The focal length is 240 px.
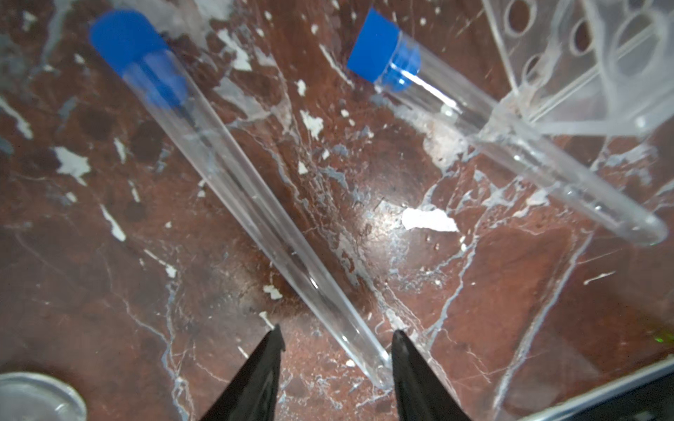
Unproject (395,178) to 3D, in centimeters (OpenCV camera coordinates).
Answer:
(2.4, -1.2, 9.5)

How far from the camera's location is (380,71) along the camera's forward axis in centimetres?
7.2

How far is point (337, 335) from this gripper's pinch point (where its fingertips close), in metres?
0.021

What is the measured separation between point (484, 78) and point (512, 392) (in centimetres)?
16.8

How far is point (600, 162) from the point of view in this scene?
4.13 inches

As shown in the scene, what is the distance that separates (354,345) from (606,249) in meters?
0.136

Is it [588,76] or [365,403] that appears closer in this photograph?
[588,76]

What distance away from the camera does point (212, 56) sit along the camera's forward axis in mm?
76

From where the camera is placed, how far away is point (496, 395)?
142 mm

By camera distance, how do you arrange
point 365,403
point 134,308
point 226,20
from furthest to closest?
point 365,403
point 134,308
point 226,20

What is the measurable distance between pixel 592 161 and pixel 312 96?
0.408 feet

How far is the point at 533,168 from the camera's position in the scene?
0.101 metres

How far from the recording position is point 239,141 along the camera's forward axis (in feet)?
0.276

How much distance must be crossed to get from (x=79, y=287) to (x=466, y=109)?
0.536 feet

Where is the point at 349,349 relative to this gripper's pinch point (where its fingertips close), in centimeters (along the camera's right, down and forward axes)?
(0.7, 1.4, 2.3)

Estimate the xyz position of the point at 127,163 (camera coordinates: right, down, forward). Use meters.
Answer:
(-0.072, -0.015, 0.082)

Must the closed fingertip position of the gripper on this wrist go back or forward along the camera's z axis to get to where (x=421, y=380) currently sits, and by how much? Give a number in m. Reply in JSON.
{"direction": "back", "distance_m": 0.027}

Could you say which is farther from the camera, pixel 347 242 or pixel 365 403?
pixel 365 403

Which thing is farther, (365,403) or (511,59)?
(365,403)

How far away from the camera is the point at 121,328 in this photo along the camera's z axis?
9.9 cm

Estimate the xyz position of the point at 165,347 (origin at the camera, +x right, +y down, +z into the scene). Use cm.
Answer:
(-7.5, 5.7, 10.4)

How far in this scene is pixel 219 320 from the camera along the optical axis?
10.4 centimetres

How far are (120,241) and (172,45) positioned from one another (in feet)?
0.224

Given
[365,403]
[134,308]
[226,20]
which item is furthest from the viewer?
[365,403]

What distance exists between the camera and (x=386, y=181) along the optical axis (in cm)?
9.5

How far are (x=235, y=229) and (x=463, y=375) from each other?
0.143 m

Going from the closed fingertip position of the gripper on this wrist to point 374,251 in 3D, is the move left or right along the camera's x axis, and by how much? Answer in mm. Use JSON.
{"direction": "right", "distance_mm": 18}
